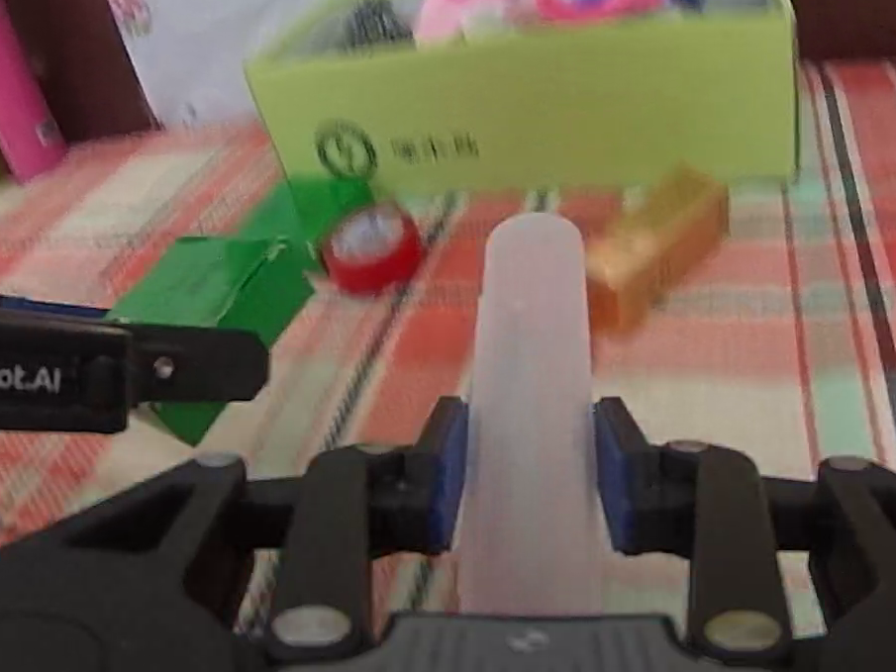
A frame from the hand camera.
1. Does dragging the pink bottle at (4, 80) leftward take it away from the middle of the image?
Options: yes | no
yes
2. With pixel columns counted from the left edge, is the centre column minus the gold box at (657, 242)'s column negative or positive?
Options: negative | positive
negative
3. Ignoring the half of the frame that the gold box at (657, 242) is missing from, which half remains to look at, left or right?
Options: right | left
right
